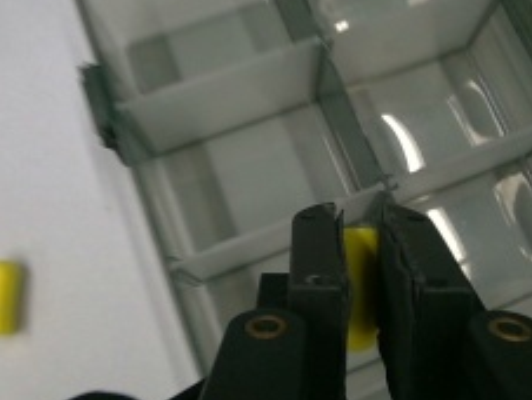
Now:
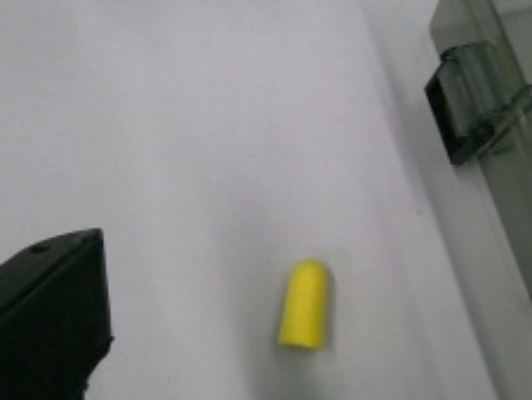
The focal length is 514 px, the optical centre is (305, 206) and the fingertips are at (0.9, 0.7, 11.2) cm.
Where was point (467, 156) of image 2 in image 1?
[124, 158]
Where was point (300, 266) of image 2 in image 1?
out of view
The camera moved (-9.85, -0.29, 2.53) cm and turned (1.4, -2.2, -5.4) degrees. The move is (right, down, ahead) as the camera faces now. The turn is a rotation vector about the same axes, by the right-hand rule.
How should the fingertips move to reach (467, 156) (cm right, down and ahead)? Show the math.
Same point in image 1: (124, 158)
Lens distortion: small
Without the rotation = (124, 158) rotated by (-1.4, 2.2, 5.4) degrees = (151, 156)
Parallax in x = 151 − 467 = -316 px
Pixels from centre = 151 − 305 = -154 px
Depth = (focal length × move right − pixels from centre × move ahead) ÷ parallax = (514 × (-9.85) − (-154) × 2.53) ÷ (-316) = (-5062.9 − (-389.62)) ÷ (-316) = -4673.28 ÷ (-316) = 14.8 cm
Right of the camera = (x − centre x) × depth ÷ focal length = (467 − 305) × 14.8 ÷ 514 = 4.7 cm
Down from the camera = (y − centre y) × depth ÷ focal length = (156 − 206) × 14.8 ÷ 514 = -1.4 cm
From the fingertips = (right, down, depth) − fingertips = (4.7, -1.4, 14.8) − (0.9, 0.7, 11.2) = (3.8, -2.1, 3.6) cm
Is that point where the fingertips would close? no
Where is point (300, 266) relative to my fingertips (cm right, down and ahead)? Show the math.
Same point in image 1: out of view, so can't triangulate
Estimated depth ≈ 14.6 cm
Right of the camera = (x − centre x) × depth ÷ focal length = (300 − 305) × 14.6 ÷ 514 = -0.1 cm
Down from the camera = (y − centre y) × depth ÷ focal length = (266 − 206) × 14.6 ÷ 514 = 1.7 cm
From the fingertips = (right, down, depth) − fingertips = (-0.1, 1.7, 14.6) − (0.9, 0.7, 11.2) = (-1.0, 1.0, 3.4) cm
Is that point where the fingertips would close? no
